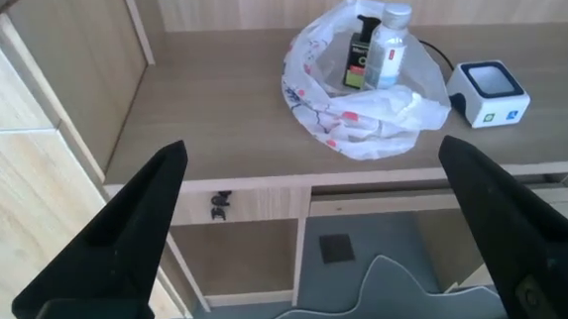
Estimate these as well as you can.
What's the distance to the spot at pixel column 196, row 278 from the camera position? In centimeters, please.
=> Around 79.2 cm.
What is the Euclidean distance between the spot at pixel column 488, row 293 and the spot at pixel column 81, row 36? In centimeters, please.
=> About 120.9 cm apart.
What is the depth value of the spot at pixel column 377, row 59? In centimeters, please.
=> 48.1 cm.
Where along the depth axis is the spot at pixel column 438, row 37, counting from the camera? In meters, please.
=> About 0.743 m from the camera.
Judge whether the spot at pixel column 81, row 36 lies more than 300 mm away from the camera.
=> yes
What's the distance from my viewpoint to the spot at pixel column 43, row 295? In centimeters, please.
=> Approximately 6.9 cm.
